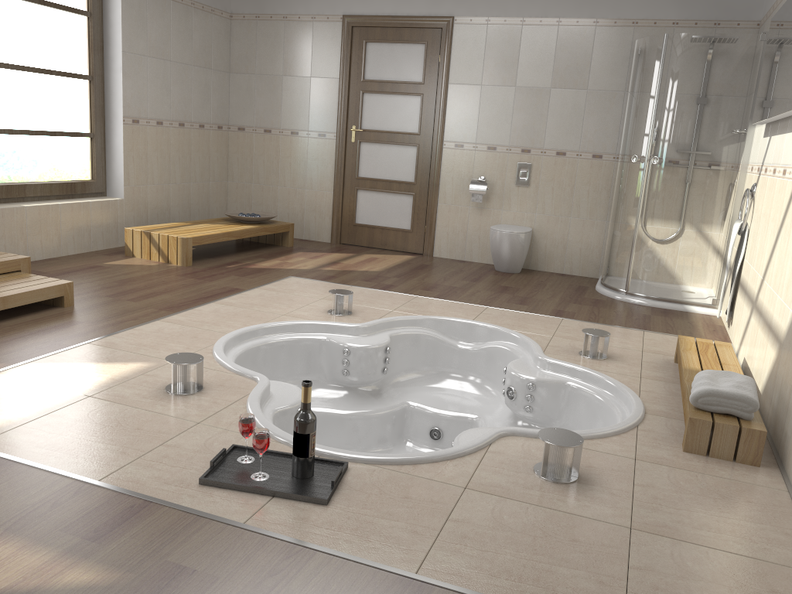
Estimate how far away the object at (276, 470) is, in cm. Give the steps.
Edge pixels: (210, 461), (339, 483)
Real span ≈ 40.8 cm
Span in the image = sqrt((339 - 210)^2 + (483 - 461)^2) = 131 px
Focal length ≈ 690 px
Distance = focal length * real span / span in the image = 690 * 40.8 / 131 = 214.9 cm
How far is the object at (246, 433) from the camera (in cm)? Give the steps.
Edge pixels: (246, 412), (245, 464)
Real span ≈ 16.5 cm
Span in the image = sqrt((246 - 245)^2 + (464 - 412)^2) = 52 px
Distance = focal length * real span / span in the image = 690 * 16.5 / 52 = 218.9 cm
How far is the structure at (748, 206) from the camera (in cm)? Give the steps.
Edge pixels: (750, 187), (740, 235)
Real span ≈ 30.3 cm
Span in the image = sqrt((750 - 740)^2 + (235 - 187)^2) = 49 px
Distance = focal length * real span / span in the image = 690 * 30.3 / 49 = 426.7 cm
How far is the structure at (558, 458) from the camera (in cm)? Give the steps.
Edge pixels: (558, 428), (558, 482)
Real span ≈ 18.3 cm
Span in the image = 482 - 428 = 54 px
Distance = focal length * real span / span in the image = 690 * 18.3 / 54 = 233.8 cm
